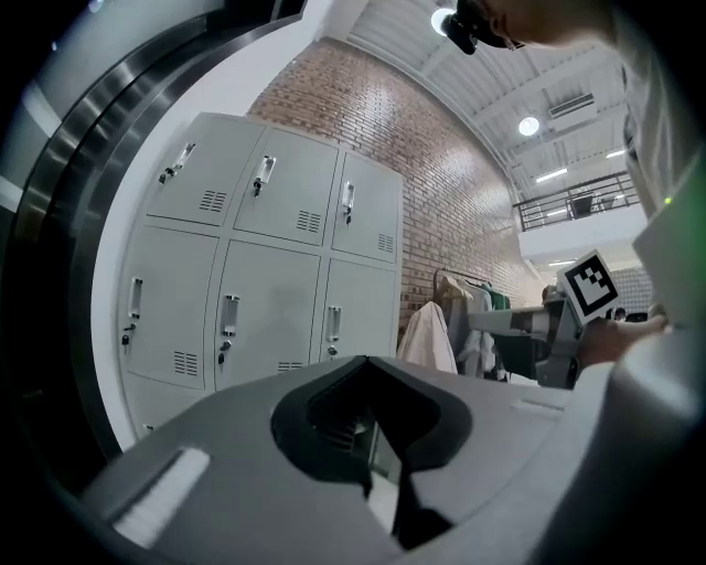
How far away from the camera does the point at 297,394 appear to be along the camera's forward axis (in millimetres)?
61

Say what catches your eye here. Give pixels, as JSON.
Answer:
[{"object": "lockers", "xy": [264, 276]}]

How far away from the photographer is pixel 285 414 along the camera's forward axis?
0.160ft

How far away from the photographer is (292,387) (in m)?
0.065
